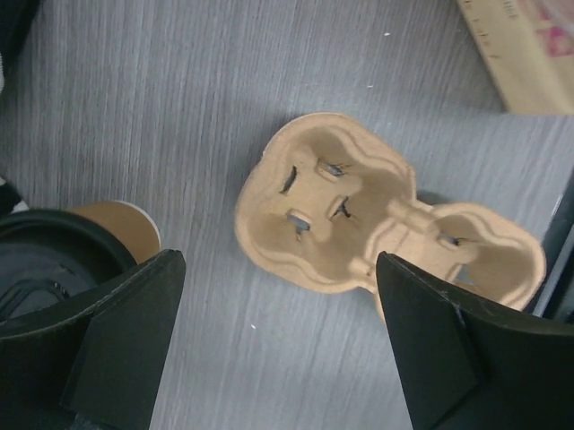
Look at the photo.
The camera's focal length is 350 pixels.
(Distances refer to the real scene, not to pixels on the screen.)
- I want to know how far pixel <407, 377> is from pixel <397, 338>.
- 1.4cm
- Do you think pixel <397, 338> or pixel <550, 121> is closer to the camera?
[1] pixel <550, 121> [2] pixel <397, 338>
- [2] pixel <397, 338>
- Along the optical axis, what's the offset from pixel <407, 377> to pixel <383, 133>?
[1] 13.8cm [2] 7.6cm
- [1] 13.8cm
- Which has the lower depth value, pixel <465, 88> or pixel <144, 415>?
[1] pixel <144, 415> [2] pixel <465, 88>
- [1] pixel <144, 415>
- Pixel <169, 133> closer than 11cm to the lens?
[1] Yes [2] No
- [2] No
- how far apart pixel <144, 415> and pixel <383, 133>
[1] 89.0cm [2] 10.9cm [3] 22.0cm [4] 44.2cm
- [3] 22.0cm
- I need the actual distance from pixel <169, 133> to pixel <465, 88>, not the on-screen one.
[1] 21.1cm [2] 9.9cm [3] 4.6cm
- [1] 21.1cm
